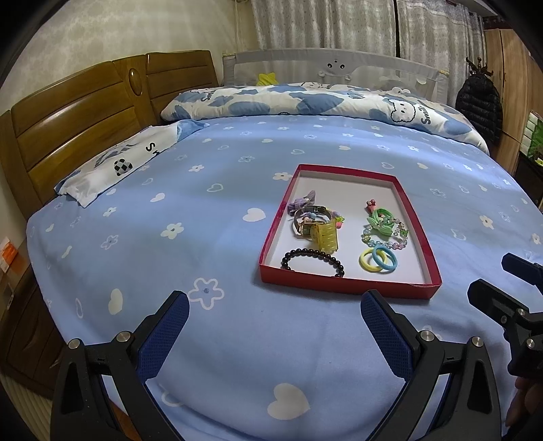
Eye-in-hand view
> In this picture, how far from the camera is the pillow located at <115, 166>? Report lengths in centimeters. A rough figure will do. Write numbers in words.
Fifty-four centimetres.
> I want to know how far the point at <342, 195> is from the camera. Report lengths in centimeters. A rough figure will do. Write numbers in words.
Thirty-seven centimetres.
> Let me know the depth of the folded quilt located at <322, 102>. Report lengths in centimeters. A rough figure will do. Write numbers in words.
Eighty-eight centimetres.
